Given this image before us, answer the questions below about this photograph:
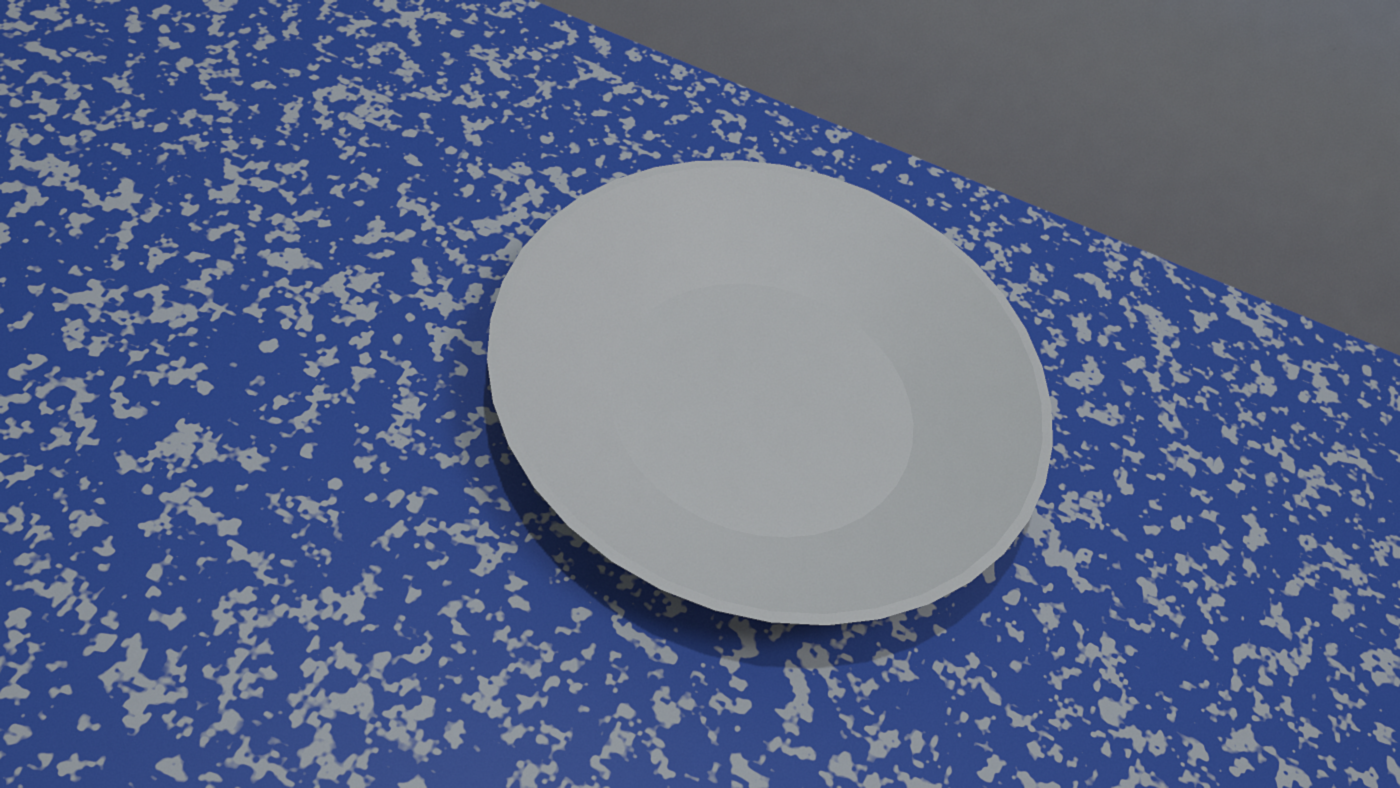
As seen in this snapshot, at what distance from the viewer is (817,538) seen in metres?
0.355

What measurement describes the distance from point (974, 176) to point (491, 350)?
35.1 centimetres

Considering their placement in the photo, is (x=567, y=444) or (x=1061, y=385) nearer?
(x=567, y=444)

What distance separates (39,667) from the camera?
302mm

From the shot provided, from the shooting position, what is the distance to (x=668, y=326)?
39.1cm

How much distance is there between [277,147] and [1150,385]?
0.948 ft

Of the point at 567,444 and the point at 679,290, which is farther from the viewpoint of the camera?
the point at 679,290

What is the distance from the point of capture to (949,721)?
1.098ft

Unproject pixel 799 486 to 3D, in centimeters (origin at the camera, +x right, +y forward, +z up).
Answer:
(2.8, 36.5, -2.6)

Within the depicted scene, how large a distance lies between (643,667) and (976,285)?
0.159 m

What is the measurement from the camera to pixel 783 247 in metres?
0.410

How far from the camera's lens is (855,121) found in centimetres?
63.4

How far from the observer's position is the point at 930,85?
603 mm

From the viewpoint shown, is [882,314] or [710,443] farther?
[882,314]

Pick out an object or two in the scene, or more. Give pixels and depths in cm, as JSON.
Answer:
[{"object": "plate", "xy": [770, 392], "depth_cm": 38.3}]

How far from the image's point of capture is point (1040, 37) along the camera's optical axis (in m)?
0.564

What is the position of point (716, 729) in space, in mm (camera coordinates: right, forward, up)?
(4, 322, -83)

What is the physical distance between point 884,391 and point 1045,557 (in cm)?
6.7
